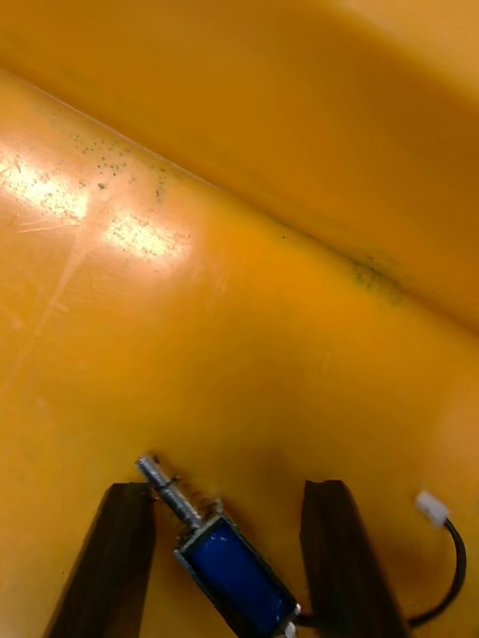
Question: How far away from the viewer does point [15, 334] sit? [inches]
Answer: 4.1 inches

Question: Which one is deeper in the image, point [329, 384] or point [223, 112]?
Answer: point [329, 384]

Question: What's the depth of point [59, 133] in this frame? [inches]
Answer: 4.2 inches

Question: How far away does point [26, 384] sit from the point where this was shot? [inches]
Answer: 4.1 inches

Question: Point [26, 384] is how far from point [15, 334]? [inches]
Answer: 0.5 inches

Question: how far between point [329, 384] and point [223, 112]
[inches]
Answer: 3.0 inches

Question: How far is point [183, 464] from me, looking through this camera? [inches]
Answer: 4.2 inches

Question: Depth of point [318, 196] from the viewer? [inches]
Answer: 3.6 inches

